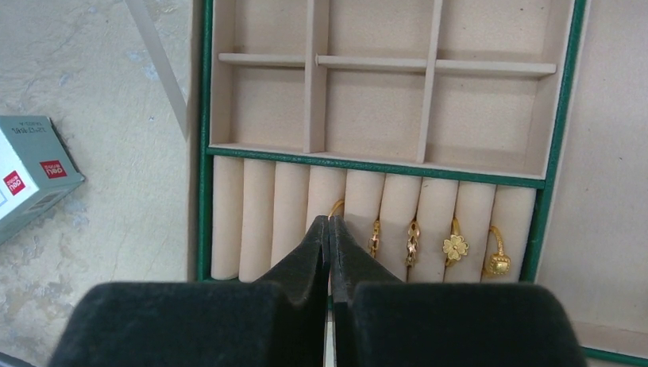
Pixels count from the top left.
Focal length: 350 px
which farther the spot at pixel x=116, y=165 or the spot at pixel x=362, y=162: the spot at pixel x=116, y=165
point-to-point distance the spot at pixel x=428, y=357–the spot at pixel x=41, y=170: 10.9 inches
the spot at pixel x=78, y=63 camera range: 9.4 inches
